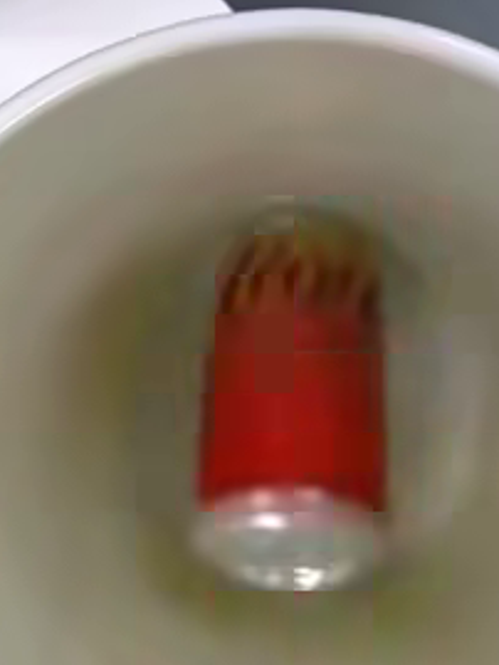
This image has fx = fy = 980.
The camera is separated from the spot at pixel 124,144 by 233 mm.
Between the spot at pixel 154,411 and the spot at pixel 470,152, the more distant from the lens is the spot at pixel 154,411.
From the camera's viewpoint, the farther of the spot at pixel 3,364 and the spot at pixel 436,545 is the spot at pixel 436,545.
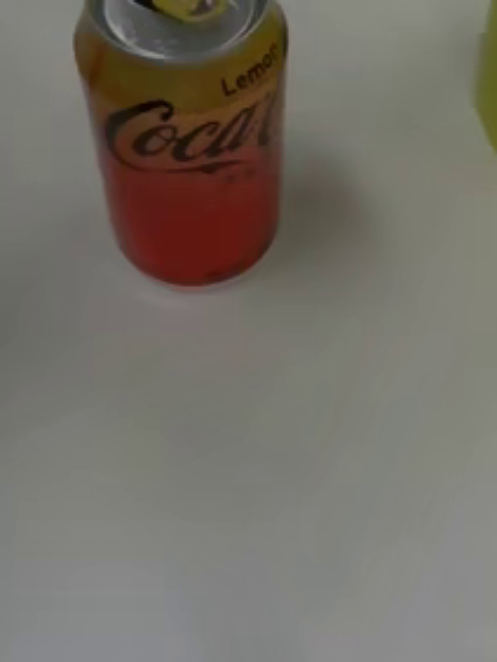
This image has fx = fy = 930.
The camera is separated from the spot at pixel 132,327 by 349 mm.
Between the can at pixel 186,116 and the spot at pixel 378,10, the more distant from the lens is the spot at pixel 378,10.
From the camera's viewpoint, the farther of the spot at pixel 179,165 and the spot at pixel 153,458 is the spot at pixel 153,458.
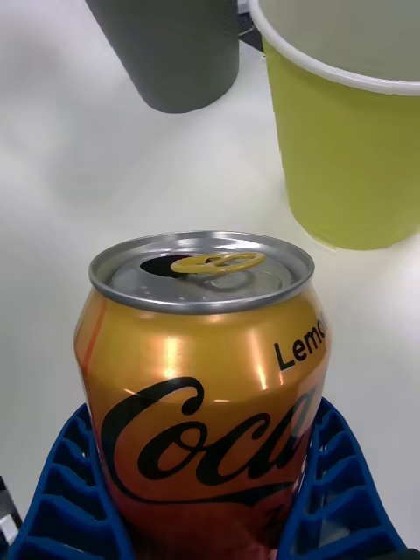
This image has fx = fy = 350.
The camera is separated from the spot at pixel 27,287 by 443 mm.
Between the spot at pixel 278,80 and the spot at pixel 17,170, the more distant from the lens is the spot at pixel 17,170.
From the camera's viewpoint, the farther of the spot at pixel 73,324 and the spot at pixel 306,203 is the spot at pixel 73,324.
